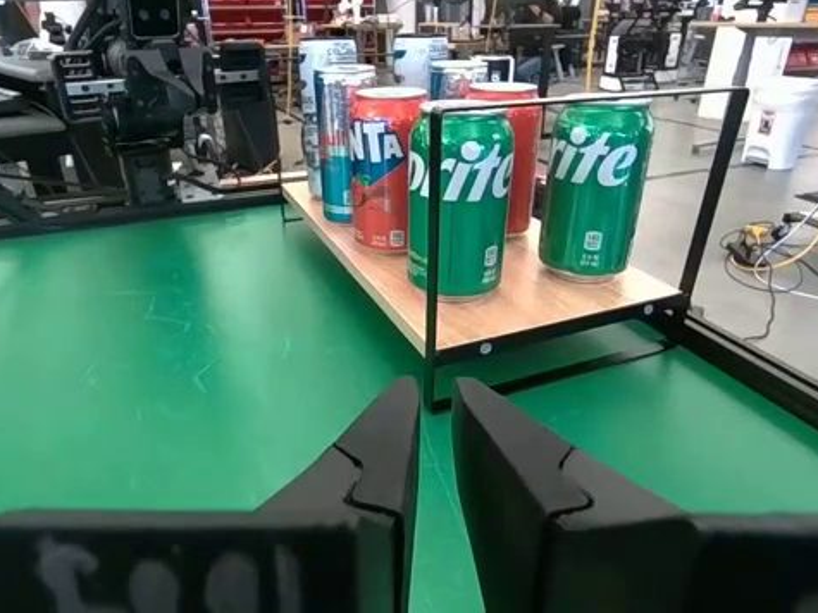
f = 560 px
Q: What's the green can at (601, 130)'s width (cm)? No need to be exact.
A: ~6 cm.
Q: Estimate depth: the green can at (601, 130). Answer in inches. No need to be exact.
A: ~14 in.
